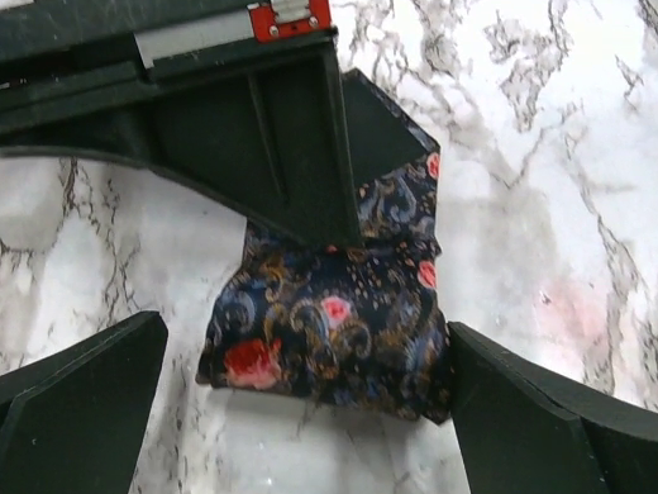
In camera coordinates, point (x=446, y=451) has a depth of 17 cm.
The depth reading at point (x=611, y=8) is 27 cm.
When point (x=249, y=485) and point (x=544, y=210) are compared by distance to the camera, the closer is point (x=249, y=485).
